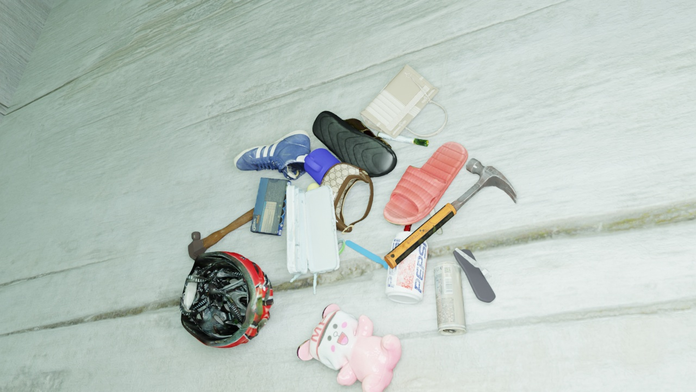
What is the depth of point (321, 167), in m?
1.224
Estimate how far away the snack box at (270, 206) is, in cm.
131.8
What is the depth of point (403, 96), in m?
1.214
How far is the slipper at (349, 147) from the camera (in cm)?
127.4
